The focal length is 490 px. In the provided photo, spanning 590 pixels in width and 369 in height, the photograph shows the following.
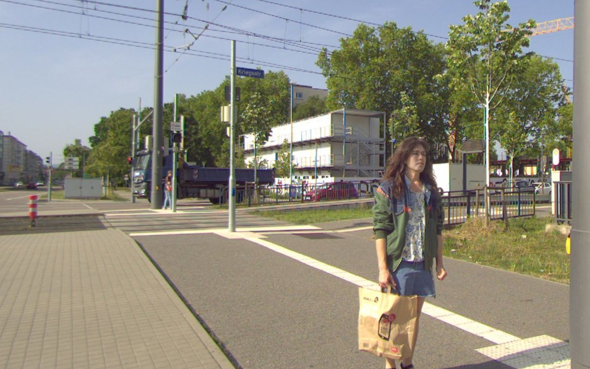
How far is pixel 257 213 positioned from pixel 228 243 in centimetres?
910

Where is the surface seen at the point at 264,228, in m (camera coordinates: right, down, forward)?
(-0.77, 1.10, 13.18)

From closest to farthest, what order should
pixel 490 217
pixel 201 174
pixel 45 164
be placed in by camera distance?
pixel 490 217, pixel 201 174, pixel 45 164

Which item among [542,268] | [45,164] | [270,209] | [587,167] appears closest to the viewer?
[587,167]

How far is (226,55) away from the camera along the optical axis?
1211cm

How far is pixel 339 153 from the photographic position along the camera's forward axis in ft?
168

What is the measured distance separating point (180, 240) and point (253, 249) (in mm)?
1784

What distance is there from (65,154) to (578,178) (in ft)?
265

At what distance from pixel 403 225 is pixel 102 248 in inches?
260

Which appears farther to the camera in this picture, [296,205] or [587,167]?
[296,205]

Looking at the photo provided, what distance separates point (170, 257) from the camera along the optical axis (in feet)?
27.2

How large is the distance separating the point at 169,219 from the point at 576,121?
14590 millimetres

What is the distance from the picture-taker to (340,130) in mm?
51019

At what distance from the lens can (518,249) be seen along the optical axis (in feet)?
30.0

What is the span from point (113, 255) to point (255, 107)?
17.8m

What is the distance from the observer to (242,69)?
1240 centimetres

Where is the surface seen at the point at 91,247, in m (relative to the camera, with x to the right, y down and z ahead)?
(-3.30, 0.99, 8.69)

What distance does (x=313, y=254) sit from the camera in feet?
29.3

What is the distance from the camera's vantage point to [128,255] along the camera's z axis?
8.00 metres

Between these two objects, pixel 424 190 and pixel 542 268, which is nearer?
pixel 424 190

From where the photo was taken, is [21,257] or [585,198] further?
[21,257]

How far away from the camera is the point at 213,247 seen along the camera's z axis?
369 inches

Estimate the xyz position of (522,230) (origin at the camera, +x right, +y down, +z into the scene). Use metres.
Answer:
(5.74, 1.14, 11.68)
